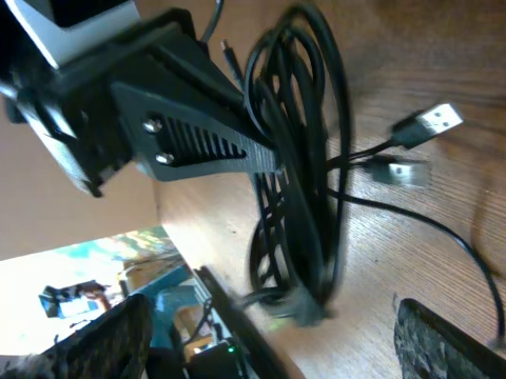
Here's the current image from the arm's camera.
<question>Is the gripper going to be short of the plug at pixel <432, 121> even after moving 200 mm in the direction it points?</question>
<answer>no</answer>
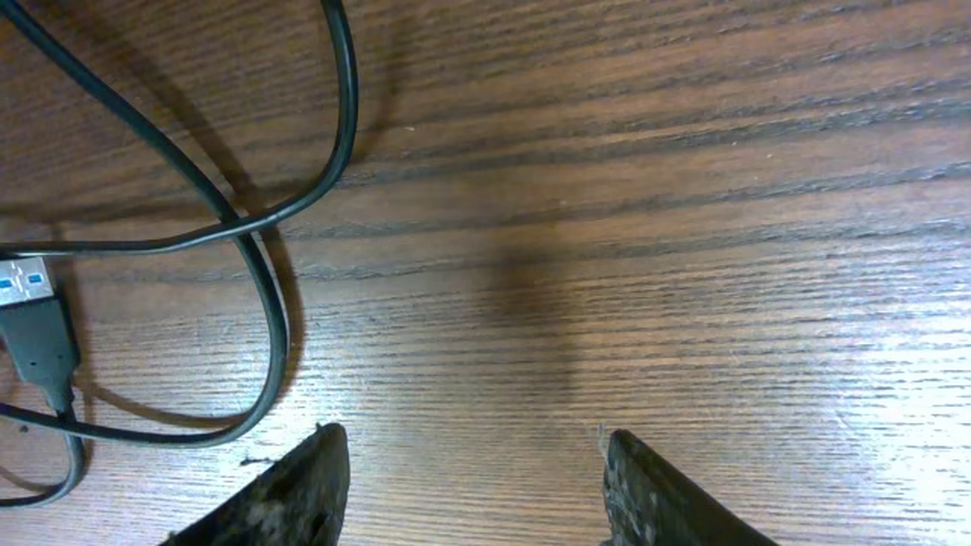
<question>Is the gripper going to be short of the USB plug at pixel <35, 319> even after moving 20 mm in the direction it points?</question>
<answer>yes</answer>
